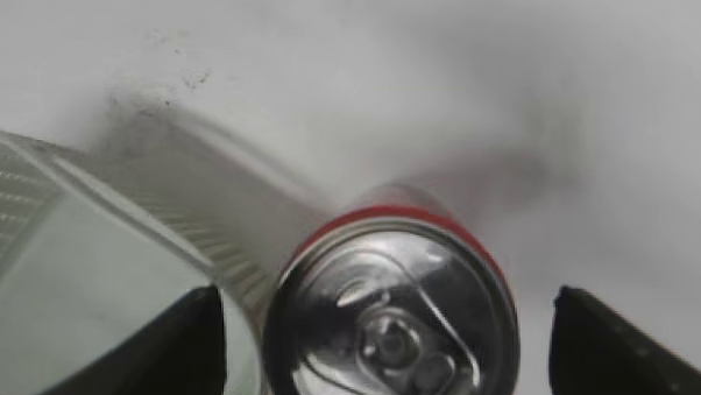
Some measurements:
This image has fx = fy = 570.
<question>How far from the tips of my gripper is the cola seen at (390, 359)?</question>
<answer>1.2 centimetres</answer>
